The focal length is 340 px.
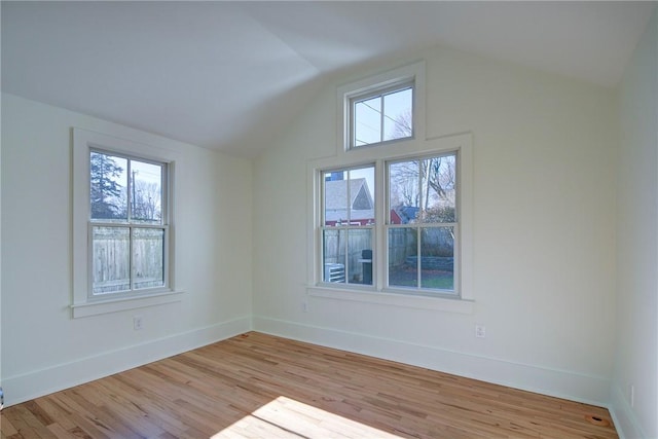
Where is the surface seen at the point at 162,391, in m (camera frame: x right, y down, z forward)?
(-1.35, 1.40, 2.75)

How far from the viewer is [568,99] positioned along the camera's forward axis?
2.63 m

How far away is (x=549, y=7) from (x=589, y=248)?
1.70 meters

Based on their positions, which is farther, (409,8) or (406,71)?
(406,71)

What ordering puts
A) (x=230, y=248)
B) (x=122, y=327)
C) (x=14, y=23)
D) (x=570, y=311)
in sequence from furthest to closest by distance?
1. (x=230, y=248)
2. (x=122, y=327)
3. (x=570, y=311)
4. (x=14, y=23)

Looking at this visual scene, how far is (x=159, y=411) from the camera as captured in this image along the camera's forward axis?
8.00 feet

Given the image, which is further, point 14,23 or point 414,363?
point 414,363

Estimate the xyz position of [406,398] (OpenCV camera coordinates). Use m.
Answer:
(0.60, 1.39, 2.61)

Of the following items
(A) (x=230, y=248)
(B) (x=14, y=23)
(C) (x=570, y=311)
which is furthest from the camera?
(A) (x=230, y=248)

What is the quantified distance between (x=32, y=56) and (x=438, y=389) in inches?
155

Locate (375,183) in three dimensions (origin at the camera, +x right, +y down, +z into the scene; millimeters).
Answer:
(501, -385, 3611)

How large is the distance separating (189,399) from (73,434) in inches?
28.3

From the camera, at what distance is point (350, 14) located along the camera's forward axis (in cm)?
259

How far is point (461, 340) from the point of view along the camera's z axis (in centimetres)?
304

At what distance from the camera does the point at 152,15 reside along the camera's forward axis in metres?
2.39

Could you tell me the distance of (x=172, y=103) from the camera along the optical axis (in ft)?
10.5

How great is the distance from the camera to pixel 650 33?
5.72ft

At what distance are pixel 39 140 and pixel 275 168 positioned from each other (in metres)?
2.33

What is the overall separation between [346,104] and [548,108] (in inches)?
77.2

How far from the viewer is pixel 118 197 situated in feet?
10.8

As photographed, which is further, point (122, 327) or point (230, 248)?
point (230, 248)

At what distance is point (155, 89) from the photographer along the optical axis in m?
3.01

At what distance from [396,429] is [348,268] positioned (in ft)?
6.08
